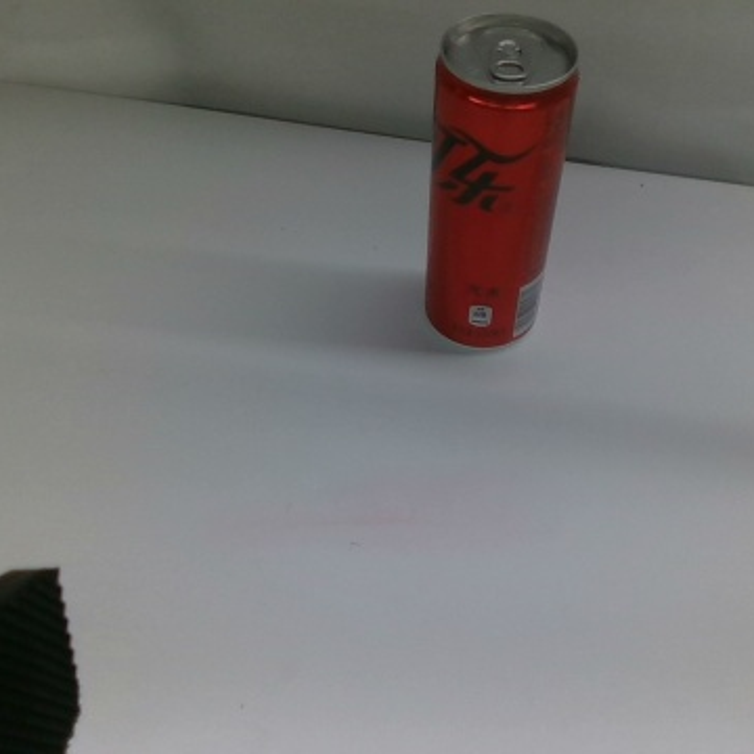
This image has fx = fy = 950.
left or right from the gripper to the slim red can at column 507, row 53 ... right
end effector approach offset of the slim red can ... 29.1 cm
Up/down (gripper camera) from the tool axis to the slim red can ... up
